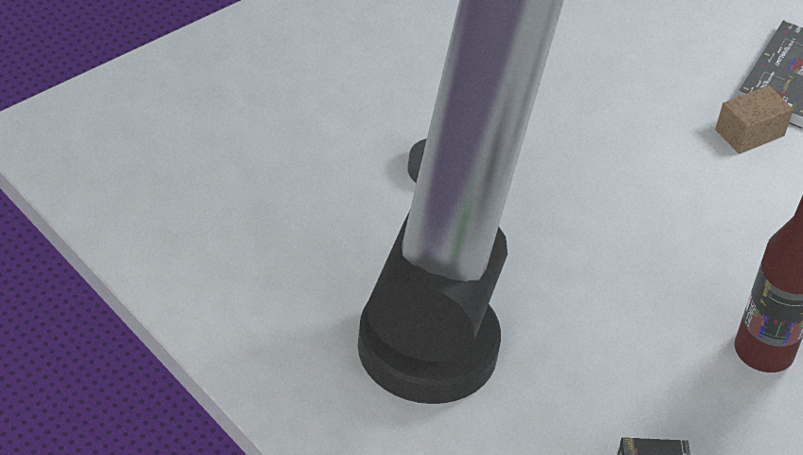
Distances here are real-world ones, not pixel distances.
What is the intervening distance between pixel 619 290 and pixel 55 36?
152.5 centimetres

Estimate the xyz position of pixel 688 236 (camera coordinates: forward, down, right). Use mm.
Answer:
(1898, 9, 294)

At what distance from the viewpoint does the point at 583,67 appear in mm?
2060

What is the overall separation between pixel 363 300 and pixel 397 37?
0.390 meters

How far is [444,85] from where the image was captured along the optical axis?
4.904 ft

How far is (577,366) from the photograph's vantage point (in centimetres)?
176.8

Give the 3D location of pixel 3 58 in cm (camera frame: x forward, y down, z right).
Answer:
(304.0, -27.7, -65.1)

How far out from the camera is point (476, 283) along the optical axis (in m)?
1.650

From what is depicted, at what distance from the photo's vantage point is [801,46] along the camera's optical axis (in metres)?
2.089

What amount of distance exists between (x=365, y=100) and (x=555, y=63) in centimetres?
22.4

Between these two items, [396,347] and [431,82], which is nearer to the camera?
[396,347]

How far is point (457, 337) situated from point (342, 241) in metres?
0.242

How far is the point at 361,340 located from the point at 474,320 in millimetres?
138

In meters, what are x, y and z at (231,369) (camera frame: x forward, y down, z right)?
(1.730, 0.132, -0.158)

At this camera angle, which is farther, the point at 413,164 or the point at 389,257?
the point at 413,164

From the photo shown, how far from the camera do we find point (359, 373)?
1.740 m

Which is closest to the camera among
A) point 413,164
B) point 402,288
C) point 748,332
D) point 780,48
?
point 402,288

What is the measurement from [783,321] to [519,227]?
0.975 feet

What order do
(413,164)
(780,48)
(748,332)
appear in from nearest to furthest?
(748,332) → (413,164) → (780,48)

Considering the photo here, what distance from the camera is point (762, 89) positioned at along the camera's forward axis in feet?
6.558

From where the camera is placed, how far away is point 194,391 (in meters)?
1.731

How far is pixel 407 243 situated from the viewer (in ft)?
5.371

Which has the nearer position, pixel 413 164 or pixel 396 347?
pixel 396 347
